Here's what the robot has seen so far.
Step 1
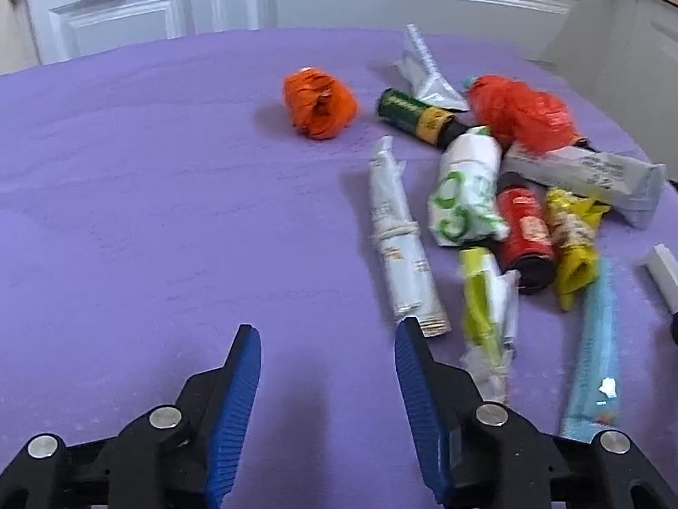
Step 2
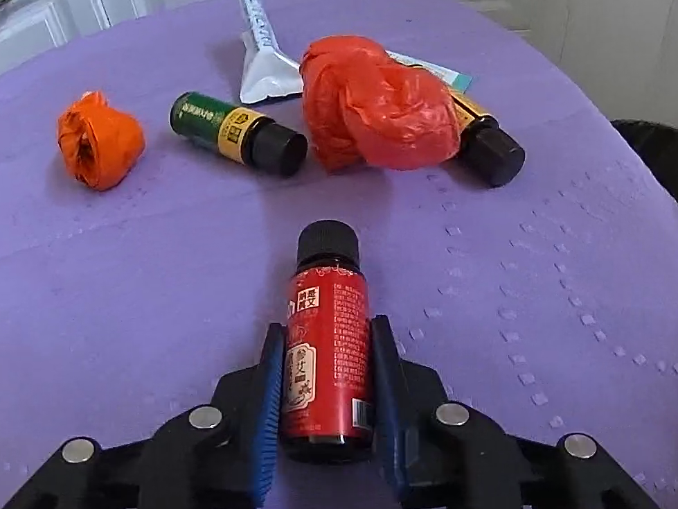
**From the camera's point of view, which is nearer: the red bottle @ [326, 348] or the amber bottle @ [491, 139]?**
the red bottle

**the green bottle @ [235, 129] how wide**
23mm

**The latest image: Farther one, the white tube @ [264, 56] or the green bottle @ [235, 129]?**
the white tube

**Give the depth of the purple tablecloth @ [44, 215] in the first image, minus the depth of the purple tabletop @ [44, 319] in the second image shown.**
74mm

